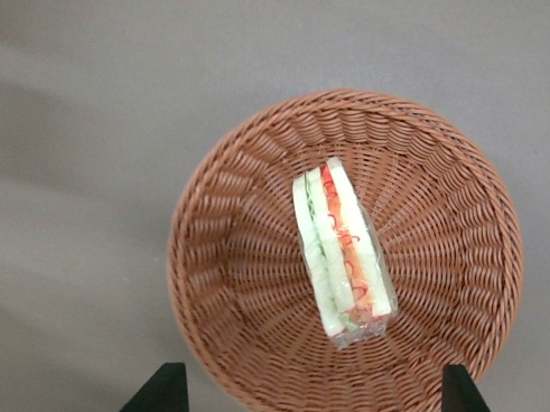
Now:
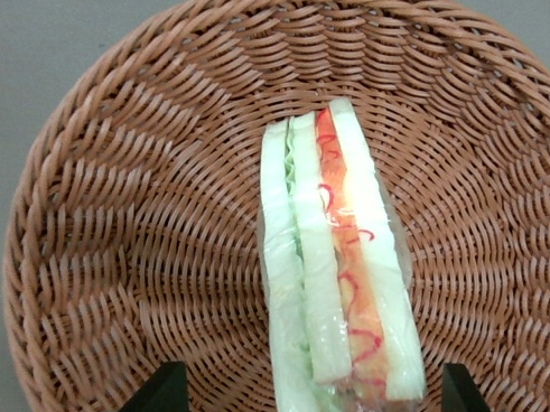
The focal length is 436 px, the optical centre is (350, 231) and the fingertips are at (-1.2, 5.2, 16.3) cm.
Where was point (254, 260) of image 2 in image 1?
[300, 259]
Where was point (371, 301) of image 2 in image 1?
[360, 272]
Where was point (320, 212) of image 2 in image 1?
[331, 230]
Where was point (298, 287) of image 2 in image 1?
[324, 271]
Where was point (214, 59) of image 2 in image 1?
[258, 150]
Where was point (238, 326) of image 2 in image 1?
[296, 299]
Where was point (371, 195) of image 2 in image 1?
[356, 216]
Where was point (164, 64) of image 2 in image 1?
[232, 160]
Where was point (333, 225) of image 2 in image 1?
[338, 236]
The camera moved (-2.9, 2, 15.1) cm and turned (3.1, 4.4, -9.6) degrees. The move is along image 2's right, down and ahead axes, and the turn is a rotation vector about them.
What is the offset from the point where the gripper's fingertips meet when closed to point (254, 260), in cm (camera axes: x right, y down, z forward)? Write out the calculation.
Match in image 1: (300, 259)
Lens distortion: small, but there's too little parallax to triangulate reliably
Depth ≈ 24.2 cm
Right of the camera = (x − centre x) × depth ÷ focal length = (254 − 350) × 24.2 ÷ 436 = -5.3 cm
Down from the camera = (y − centre y) × depth ÷ focal length = (260 − 231) × 24.2 ÷ 436 = 1.6 cm
From the fingertips = (right, down, depth) − fingertips = (-5.3, 1.6, 24.2) − (-1.2, 5.2, 16.3) = (-4.1, -3.6, 7.9) cm
If I closed now, would that point be between the fingertips? no
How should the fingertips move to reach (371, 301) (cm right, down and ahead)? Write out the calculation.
Match in image 1: (360, 272)
Lens distortion: small
Without the rotation = (360, 272) rotated by (-3.1, -4.4, 9.6) degrees = (318, 294)
Disparity in x = 318 − 371 = -53 px
Pixels from centre = 318 − 350 = -32 px
Depth = (focal length × move right − pixels from centre × move ahead) ÷ disparity = (436 × (-2.9) − (-32) × 15.1) ÷ (-53) = (-1264.4 − (-483.2)) ÷ (-53) = -781.2 ÷ (-53) = 14.7 cm
Right of the camera = (x − centre x) × depth ÷ focal length = (371 − 350) × 14.7 ÷ 436 = 0.7 cm
Down from the camera = (y − centre y) × depth ÷ focal length = (301 − 231) × 14.7 ÷ 436 = 2.4 cm
From the fingertips = (right, down, depth) − fingertips = (0.7, 2.4, 14.7) − (-1.2, 5.2, 16.3) = (1.9, -2.8, -1.6) cm
If I closed now, would that point be between the fingertips? no
